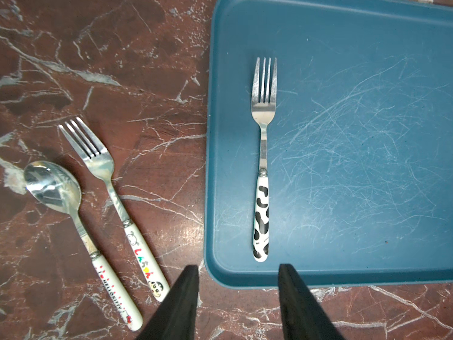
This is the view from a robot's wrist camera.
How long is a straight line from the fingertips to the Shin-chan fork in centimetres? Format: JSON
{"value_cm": 16.7}
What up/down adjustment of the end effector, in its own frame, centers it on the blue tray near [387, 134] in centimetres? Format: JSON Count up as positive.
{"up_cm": 1.3}
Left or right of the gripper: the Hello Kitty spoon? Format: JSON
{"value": "left"}
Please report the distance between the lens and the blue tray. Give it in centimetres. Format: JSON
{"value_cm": 21.1}
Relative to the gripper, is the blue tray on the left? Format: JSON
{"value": false}
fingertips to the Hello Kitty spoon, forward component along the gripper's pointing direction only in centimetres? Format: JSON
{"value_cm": 8.0}
